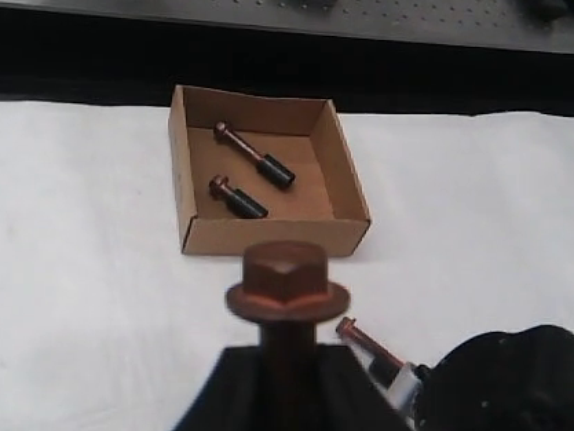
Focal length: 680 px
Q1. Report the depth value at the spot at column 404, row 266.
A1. ~60.8 cm.

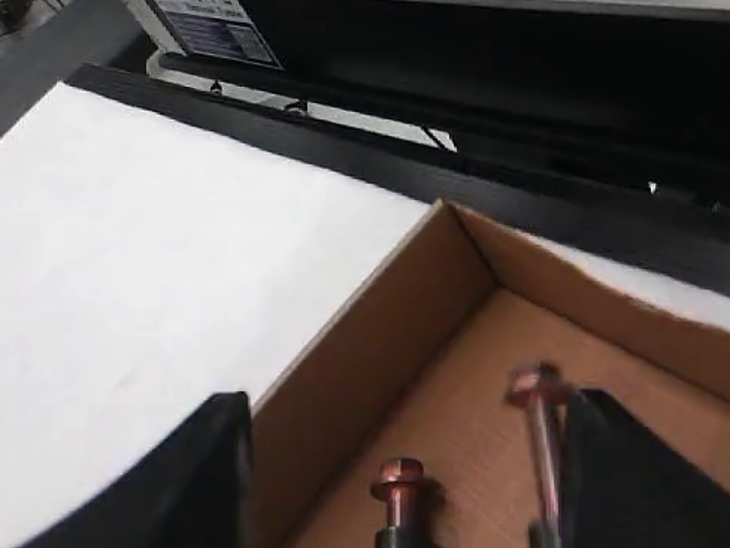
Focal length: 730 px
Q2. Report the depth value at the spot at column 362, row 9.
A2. ~39.9 cm.

